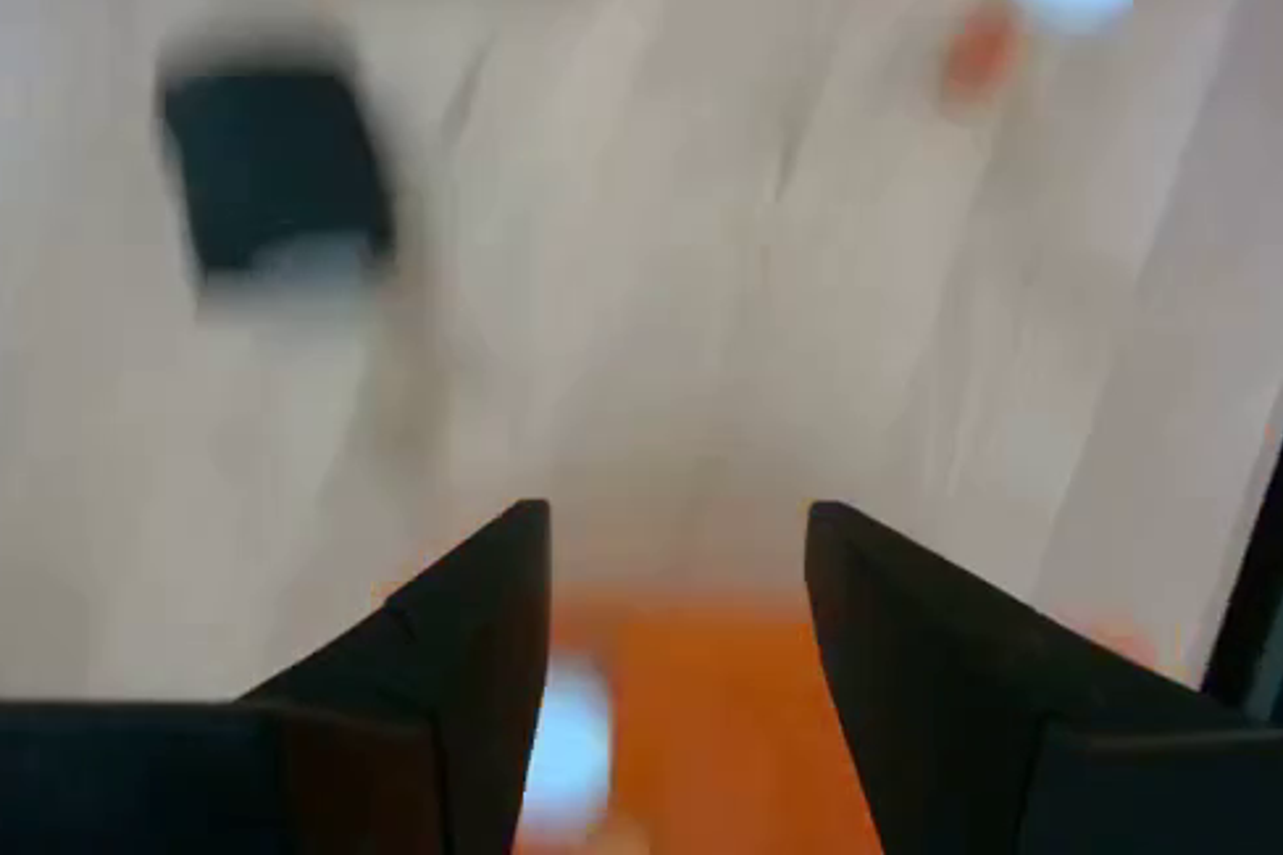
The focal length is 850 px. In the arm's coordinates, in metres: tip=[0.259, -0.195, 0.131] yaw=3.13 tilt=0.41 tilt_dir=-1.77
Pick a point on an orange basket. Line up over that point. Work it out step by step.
Orange basket: pixel (705, 695)
Where the gripper would land: (598, 484)
Offset right in the image ≈ 0.028 m
Offset up in the image ≈ -0.056 m
Image right, in the arm's axes = (cos(yaw), sin(yaw)) = (cos(3.13), sin(3.13)) = (-1.000, 0.012)
Image up, in the arm's axes = (-sin(yaw), cos(yaw)) = (-0.012, -1.000)
Move = offset right × image right + offset up × image up = 0.028 × (-1.000, 0.012) + (-0.056) × (-0.012, -1.000) = (-0.027, 0.056) m
Target = tip + move = (0.259, -0.195) + (-0.027, 0.056) = (0.232, -0.139) m
Distance to move = √((-0.027)² + 0.056²) = 0.062 m
Lined up before the move (within 0.02 m)? 0.062 ≥ 0.02, so no
